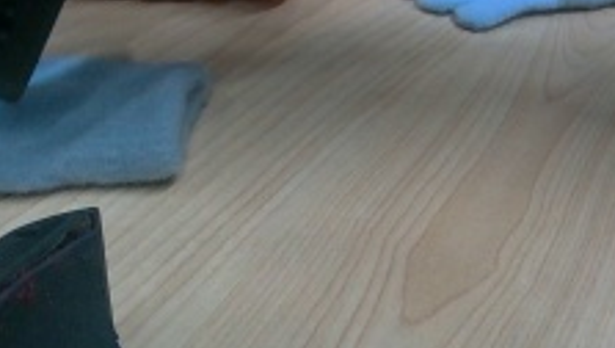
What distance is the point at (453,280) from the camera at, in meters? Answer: 0.161
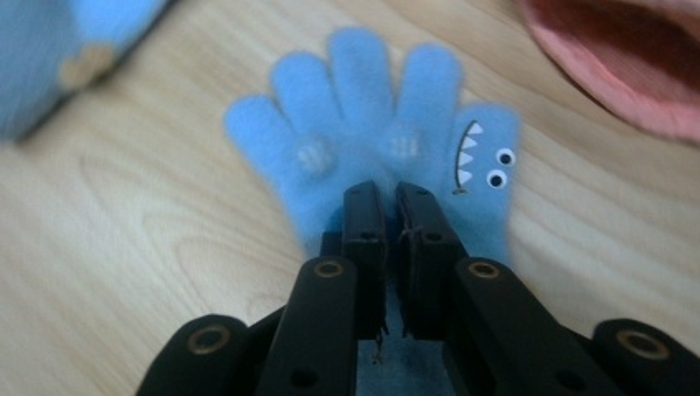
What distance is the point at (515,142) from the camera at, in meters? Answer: 0.118
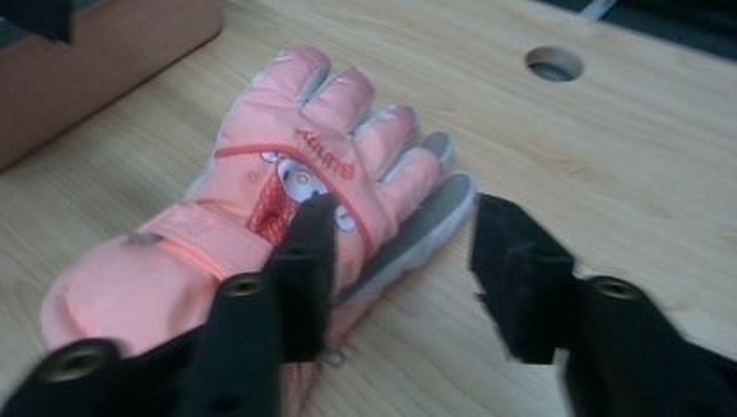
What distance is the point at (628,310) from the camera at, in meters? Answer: 0.064
